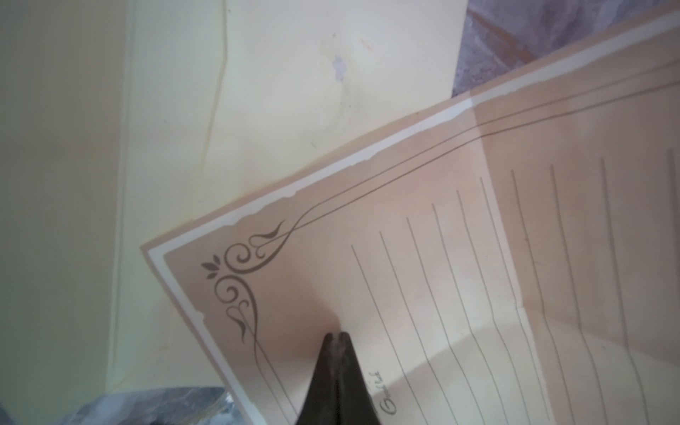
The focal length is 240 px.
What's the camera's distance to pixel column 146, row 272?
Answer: 0.08 metres
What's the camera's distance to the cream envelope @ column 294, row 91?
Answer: 0.08 metres
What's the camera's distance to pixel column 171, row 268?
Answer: 0.08 metres
